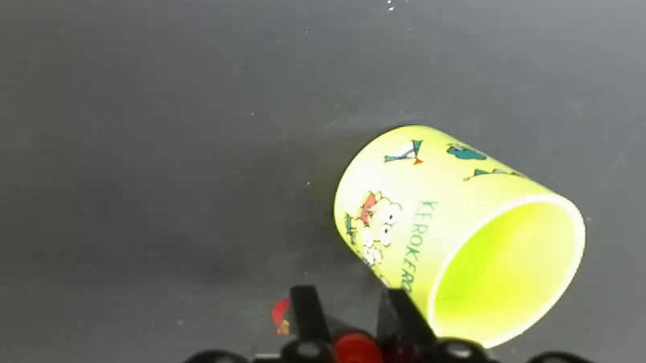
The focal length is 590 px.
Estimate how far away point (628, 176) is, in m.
0.418
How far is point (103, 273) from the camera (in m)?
0.312
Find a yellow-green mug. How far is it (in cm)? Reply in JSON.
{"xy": [466, 236], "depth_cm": 25.0}
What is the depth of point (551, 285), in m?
0.293
